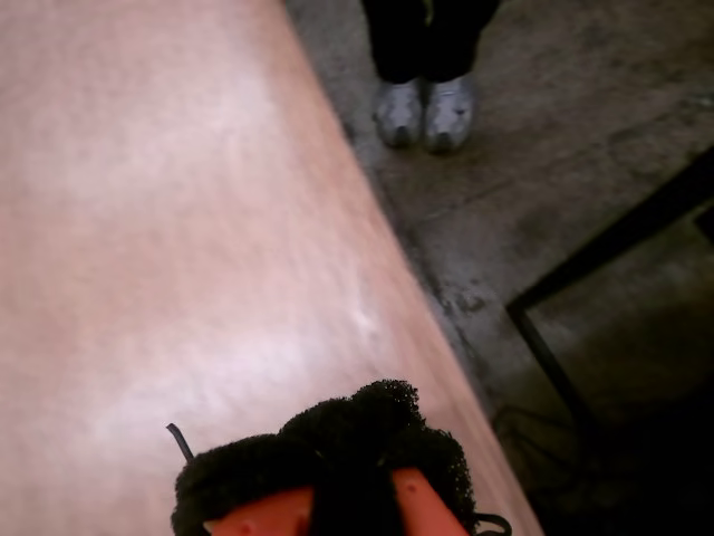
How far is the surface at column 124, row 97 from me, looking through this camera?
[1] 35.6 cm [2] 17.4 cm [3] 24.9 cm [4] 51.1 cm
2
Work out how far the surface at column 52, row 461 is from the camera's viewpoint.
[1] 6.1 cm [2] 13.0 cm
2
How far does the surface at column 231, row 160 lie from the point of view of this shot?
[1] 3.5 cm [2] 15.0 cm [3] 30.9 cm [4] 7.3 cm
2
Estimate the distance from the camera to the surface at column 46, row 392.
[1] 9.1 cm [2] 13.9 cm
2
